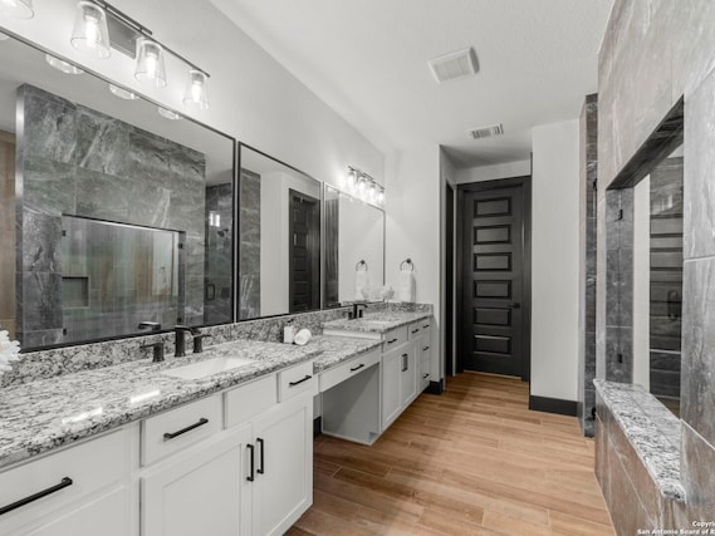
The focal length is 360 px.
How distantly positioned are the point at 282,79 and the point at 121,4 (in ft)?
3.77

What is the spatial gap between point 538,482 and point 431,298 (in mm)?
1978

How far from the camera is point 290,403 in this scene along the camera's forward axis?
1702 millimetres

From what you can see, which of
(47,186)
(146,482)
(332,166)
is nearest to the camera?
(146,482)

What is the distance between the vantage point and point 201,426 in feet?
4.08

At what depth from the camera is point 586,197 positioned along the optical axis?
307cm

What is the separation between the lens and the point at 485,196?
478cm

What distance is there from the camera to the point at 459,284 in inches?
193

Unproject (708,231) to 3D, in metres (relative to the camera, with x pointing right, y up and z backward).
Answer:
(0.87, 0.09, -0.94)

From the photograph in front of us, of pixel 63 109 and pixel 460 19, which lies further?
pixel 460 19

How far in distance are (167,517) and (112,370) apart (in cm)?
61

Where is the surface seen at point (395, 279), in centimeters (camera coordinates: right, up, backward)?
(43, -13, -418)

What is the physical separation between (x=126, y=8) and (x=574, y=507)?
3.39m

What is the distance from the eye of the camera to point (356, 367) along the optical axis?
7.85 ft

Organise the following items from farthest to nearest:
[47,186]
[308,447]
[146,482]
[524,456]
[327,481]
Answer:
[524,456] → [327,481] → [308,447] → [47,186] → [146,482]

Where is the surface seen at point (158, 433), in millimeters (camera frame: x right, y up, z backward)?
(-618, -515, -1101)

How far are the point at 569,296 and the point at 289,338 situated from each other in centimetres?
269

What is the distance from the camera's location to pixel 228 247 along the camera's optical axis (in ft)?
6.84

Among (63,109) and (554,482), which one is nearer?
(63,109)

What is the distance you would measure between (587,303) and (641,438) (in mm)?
1762

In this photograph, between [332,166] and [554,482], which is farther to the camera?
[332,166]

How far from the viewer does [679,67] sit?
44.9 inches

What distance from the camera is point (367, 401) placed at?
2791mm
